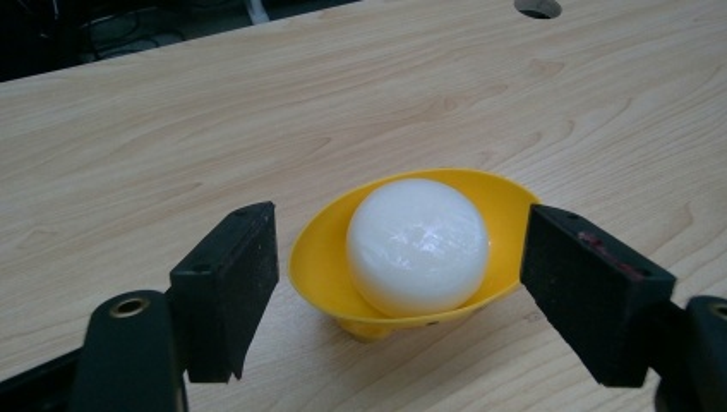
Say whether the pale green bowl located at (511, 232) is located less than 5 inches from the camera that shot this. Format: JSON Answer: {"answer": null}
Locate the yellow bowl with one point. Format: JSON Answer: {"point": [321, 265]}
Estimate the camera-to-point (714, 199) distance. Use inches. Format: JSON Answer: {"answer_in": 10.0}
